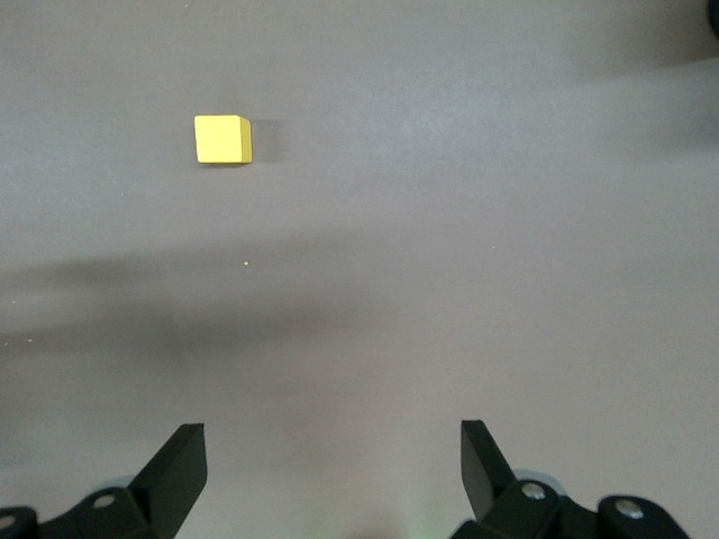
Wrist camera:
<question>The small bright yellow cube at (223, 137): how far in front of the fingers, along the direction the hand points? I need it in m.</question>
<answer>0.328m</answer>
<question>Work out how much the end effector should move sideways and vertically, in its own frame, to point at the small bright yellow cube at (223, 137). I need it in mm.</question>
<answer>137mm to the left, 168mm up</answer>
